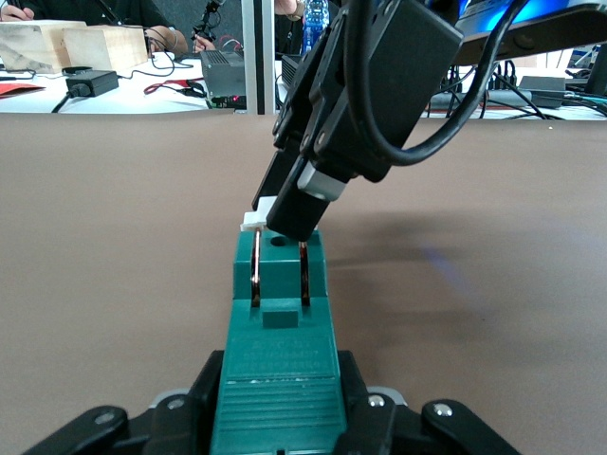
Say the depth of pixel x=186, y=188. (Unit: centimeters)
Pixel x=186, y=188 sits about 32.8 centimeters away.
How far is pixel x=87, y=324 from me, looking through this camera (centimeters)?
About 18.7 centimeters from the camera.
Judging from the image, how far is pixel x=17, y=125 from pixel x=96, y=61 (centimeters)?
My estimate is 45.5 centimeters.
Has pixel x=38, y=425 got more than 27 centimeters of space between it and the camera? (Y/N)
N
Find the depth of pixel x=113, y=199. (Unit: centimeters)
30.6 centimeters, roughly.
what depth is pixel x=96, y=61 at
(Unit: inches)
That's 33.0 inches.
